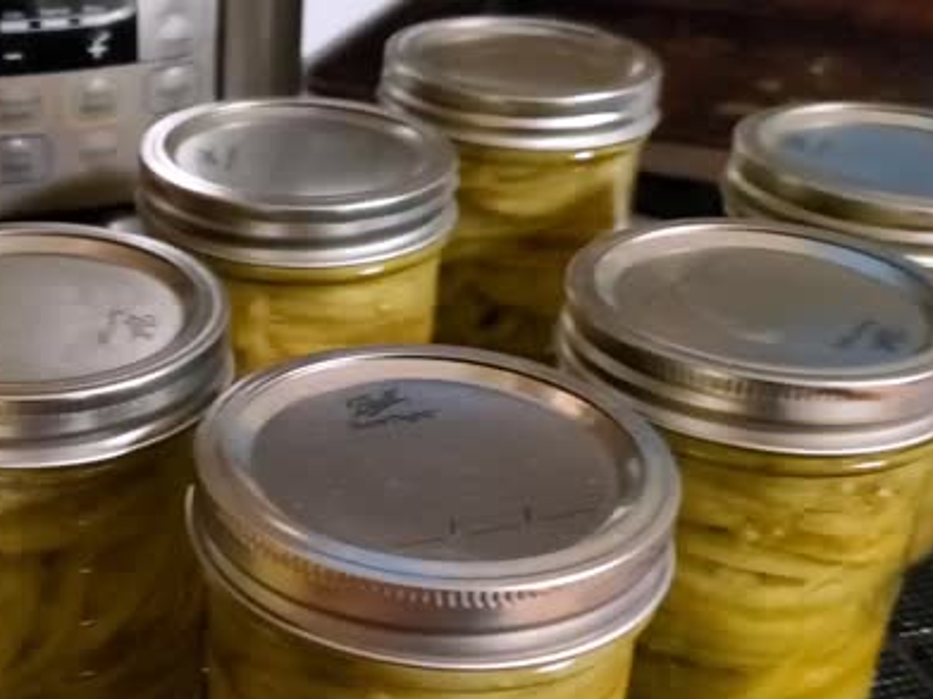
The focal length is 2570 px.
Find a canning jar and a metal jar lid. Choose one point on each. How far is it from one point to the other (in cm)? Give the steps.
Canning jar: at (44, 492), depth ~ 52.1 cm
Metal jar lid: at (435, 509), depth ~ 48.5 cm
Offset in the image plane ~ 7.6 cm
Depth offset = 52.1 - 48.5 = 3.6 cm
Straight-line distance = sqrt(offset in the image plane**2 + depth offset**2) = sqrt(7.6**2 + 3.6**2) = 8.4 cm
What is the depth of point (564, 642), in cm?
47.0
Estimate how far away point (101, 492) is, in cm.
52.7
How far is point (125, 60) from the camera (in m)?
0.632
